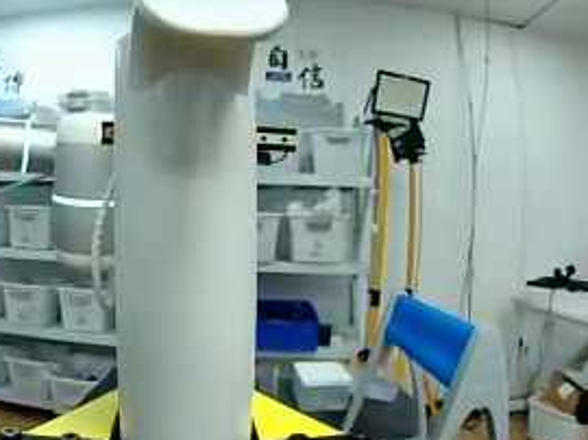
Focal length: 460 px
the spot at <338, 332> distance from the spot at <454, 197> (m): 1.12
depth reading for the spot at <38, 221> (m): 2.12
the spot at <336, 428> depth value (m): 0.79
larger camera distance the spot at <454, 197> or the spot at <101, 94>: spot at <454, 197>
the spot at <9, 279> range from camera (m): 2.46
